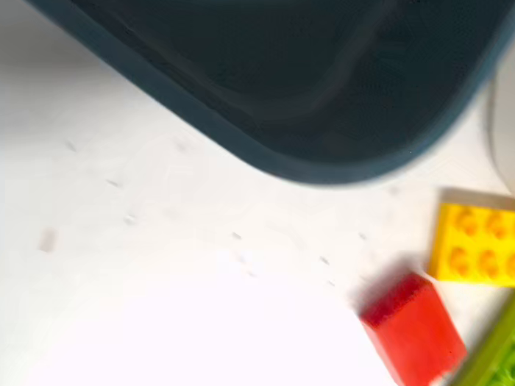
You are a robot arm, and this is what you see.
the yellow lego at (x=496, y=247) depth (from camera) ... 22.3cm
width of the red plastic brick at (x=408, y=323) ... 3.4cm
